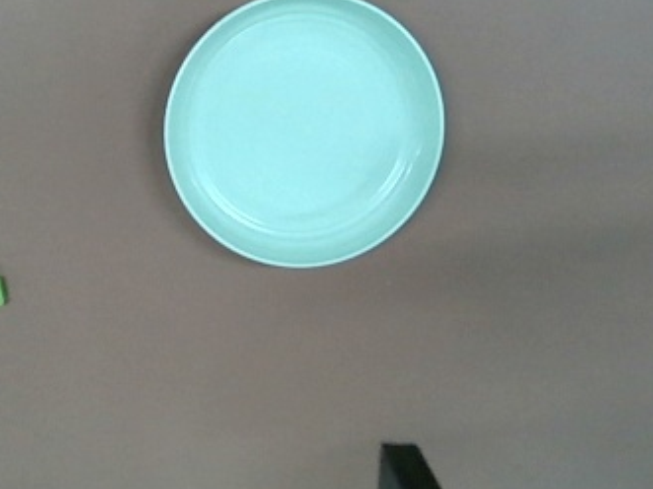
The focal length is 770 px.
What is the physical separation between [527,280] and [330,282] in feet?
0.512

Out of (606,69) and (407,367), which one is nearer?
(606,69)

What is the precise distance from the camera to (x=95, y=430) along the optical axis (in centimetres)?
60.8

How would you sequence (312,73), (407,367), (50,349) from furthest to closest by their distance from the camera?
(407,367) → (50,349) → (312,73)

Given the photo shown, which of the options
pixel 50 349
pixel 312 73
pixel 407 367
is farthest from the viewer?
pixel 407 367

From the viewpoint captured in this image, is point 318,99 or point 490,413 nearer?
point 318,99

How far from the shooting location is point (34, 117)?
525 millimetres

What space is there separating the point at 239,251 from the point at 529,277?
233 mm

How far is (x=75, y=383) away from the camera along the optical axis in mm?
593

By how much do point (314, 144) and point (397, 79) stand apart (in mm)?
75

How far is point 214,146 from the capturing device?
1.797ft

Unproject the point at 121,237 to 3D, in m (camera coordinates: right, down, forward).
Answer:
(-0.155, -0.005, 0.564)

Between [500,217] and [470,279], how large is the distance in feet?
0.174

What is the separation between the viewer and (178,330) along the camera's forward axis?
1.951 feet

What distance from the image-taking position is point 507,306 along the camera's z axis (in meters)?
0.636

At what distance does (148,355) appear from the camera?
59.7cm

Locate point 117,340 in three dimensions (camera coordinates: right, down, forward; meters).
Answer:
(-0.164, 0.075, 0.588)

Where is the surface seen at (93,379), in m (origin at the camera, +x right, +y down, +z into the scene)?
(-0.184, 0.107, 0.595)

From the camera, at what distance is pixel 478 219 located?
0.609 metres

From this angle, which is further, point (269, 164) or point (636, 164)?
point (636, 164)

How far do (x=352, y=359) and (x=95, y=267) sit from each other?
0.708ft

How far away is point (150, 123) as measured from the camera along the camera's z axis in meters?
0.542

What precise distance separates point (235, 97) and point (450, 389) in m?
0.296
